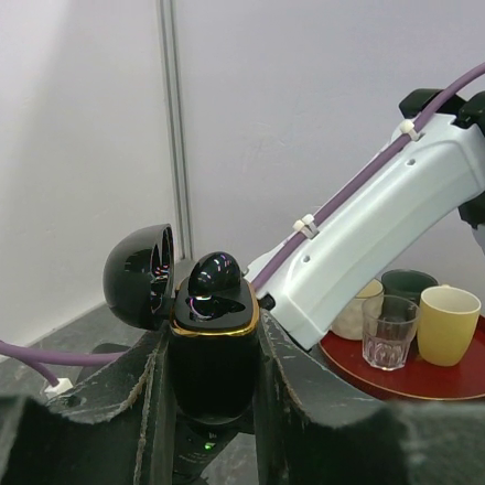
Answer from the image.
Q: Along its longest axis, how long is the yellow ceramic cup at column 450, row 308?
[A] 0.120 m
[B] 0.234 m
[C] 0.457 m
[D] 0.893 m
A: [A]
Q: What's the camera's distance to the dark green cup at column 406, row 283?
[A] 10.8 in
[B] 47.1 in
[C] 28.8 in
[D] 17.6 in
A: [C]
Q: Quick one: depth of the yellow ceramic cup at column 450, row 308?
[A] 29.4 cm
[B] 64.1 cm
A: [B]
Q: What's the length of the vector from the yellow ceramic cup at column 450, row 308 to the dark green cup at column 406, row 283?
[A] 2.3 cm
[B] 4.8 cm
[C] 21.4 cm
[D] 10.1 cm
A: [D]
